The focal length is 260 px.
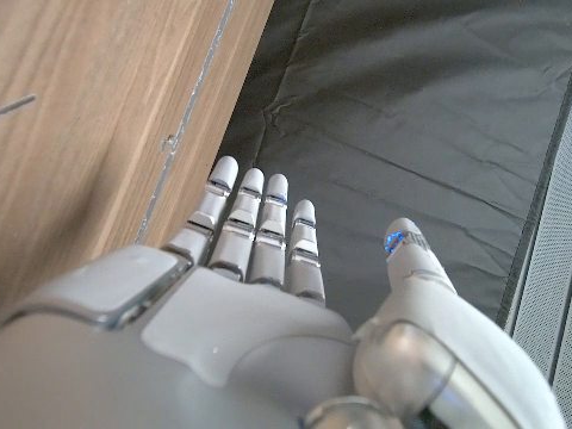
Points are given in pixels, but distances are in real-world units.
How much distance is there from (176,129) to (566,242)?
5.435 ft

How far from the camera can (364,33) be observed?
66.8cm

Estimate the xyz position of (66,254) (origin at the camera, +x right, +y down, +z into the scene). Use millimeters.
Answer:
(-140, 24, 173)

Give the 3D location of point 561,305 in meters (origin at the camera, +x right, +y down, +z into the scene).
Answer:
(1.212, 0.370, 1.112)

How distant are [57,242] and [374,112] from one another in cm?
65.3

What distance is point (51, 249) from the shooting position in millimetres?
157

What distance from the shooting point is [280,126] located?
624 millimetres

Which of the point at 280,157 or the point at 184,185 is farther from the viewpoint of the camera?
the point at 280,157

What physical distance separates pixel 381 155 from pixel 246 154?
32.7 cm

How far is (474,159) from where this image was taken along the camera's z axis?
2.258 feet

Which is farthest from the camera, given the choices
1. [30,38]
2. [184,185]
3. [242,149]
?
[242,149]

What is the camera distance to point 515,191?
0.708 meters

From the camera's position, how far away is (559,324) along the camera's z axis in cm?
109.6

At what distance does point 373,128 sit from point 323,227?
259 mm

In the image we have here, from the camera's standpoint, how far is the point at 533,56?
28.16 inches

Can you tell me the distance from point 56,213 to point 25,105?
61mm

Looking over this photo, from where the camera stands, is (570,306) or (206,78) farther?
(570,306)

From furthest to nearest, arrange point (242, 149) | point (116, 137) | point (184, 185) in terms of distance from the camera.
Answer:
point (242, 149) > point (184, 185) > point (116, 137)

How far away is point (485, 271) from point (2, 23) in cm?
89.2

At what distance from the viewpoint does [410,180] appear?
653 millimetres

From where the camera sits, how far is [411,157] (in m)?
0.657

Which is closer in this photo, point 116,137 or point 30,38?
point 30,38

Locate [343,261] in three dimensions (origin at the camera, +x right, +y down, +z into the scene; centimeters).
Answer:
(13.6, 10.2, 61.1)
